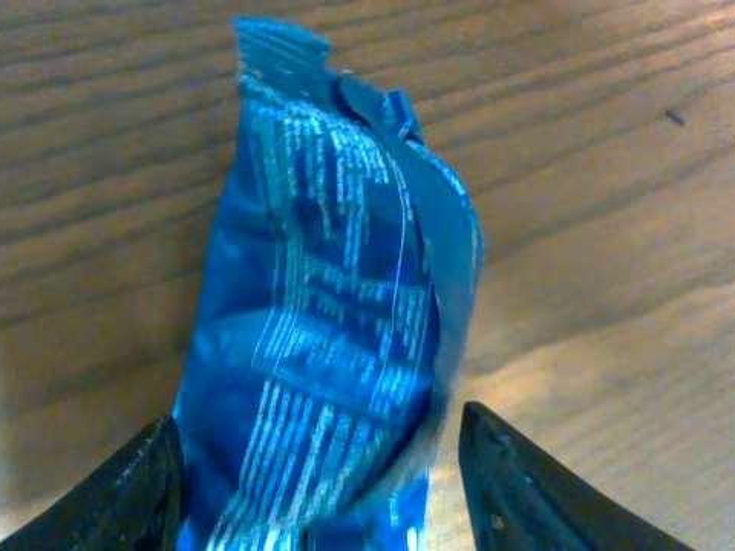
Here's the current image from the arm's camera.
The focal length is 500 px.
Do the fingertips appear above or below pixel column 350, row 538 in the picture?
above

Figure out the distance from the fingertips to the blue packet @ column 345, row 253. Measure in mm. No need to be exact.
40 millimetres

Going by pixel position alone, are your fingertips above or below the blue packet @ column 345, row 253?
below

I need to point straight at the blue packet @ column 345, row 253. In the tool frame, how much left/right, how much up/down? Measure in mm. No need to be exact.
right 6 millimetres, up 39 millimetres

